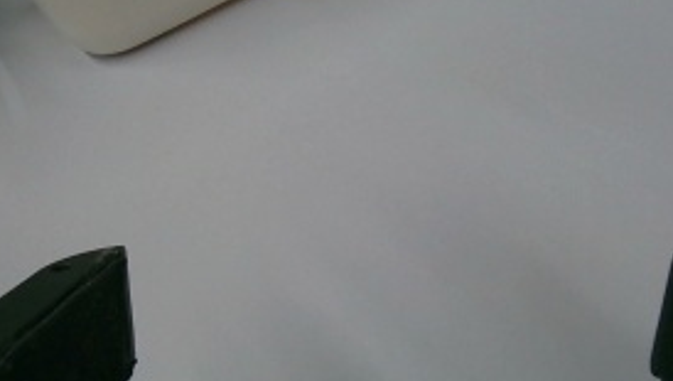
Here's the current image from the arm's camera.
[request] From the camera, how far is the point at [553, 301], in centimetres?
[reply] It's 17.3 cm away.
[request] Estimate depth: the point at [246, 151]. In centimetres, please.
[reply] Somewhere near 25.7 cm.
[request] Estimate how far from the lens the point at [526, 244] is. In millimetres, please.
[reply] It's about 191 mm away.
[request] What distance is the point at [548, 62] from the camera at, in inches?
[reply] That's 10.6 in.
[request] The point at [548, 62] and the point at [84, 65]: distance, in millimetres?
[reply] My estimate is 278 mm.
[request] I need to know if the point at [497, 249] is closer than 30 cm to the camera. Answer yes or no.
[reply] Yes.
